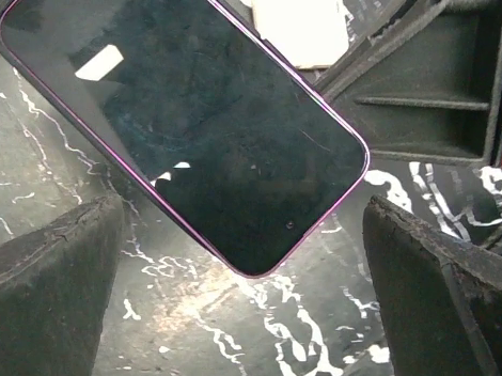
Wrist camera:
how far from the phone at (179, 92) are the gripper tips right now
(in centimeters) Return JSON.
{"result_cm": 5.3}
